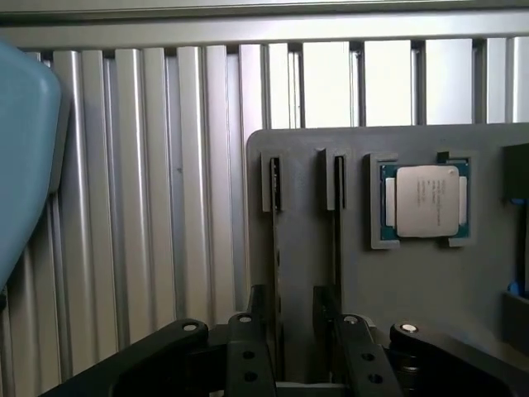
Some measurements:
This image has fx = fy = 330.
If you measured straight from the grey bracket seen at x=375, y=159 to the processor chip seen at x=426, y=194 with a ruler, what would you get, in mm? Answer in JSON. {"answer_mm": 37}
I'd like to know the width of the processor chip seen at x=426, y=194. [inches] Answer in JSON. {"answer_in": 1.5}
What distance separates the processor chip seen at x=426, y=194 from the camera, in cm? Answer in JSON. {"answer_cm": 19.1}
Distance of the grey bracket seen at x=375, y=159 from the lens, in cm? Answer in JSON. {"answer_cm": 19.4}
